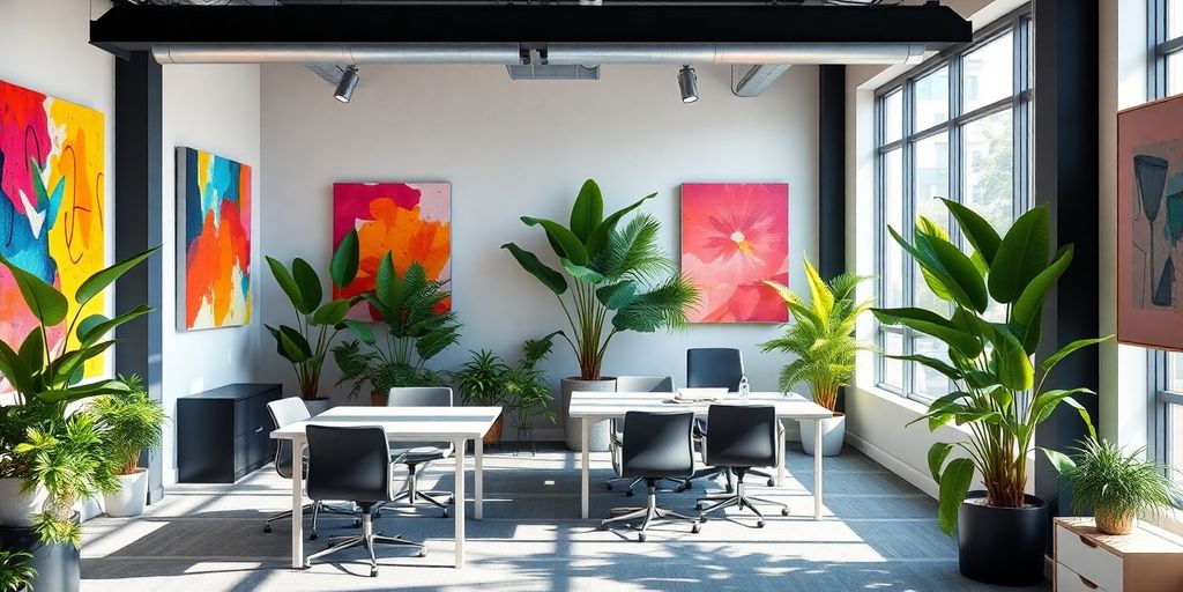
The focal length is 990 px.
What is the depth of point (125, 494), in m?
6.516
